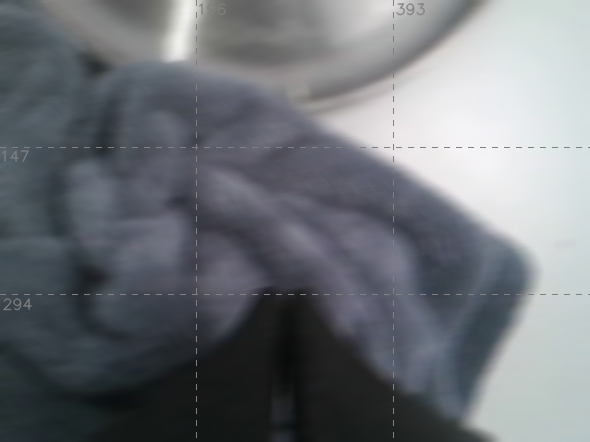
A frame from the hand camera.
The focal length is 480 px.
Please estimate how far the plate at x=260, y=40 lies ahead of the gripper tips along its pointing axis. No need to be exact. Approximately 13 centimetres.
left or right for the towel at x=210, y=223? Left.
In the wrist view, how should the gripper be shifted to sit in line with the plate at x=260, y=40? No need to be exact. Left 1 centimetre; up 7 centimetres.
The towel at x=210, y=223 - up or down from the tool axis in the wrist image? Up.
